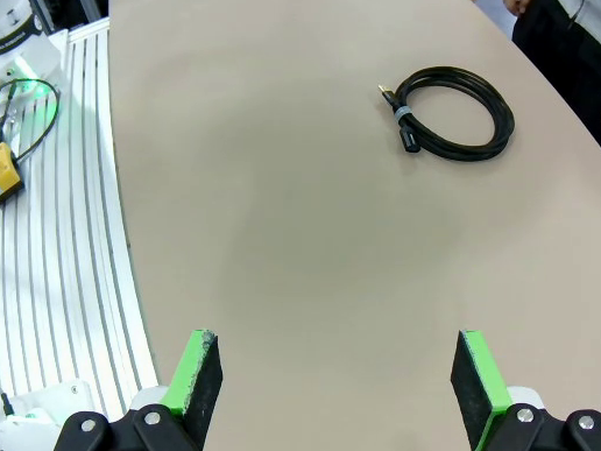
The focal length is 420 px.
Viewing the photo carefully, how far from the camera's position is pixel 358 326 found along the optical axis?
373 mm

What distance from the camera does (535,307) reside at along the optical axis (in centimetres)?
37.3

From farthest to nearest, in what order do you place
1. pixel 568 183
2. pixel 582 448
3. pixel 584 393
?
pixel 568 183 > pixel 584 393 > pixel 582 448

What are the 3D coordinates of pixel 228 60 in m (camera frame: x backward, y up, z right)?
(-0.546, 0.228, -0.100)

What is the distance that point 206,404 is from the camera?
0.393ft

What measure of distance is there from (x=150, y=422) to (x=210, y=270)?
317 mm

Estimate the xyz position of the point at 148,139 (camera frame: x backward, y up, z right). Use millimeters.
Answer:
(-485, 105, -186)

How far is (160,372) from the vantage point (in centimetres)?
35.9

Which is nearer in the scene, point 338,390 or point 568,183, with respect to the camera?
point 338,390

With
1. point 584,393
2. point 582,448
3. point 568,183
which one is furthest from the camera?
point 568,183

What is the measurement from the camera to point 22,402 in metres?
0.458

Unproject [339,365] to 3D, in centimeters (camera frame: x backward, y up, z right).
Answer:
(-35.7, -12.3, 3.4)

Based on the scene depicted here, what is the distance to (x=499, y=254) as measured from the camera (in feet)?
1.315

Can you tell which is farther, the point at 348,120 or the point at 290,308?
the point at 348,120

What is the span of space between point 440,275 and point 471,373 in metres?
0.290

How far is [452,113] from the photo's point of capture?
490mm

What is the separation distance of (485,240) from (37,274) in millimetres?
625

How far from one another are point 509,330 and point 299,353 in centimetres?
20.3

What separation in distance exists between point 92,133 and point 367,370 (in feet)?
2.051

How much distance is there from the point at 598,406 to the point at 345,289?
291 mm

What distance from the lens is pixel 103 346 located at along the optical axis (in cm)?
51.1

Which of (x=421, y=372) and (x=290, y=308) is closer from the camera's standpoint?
(x=421, y=372)

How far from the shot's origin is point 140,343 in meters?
0.508
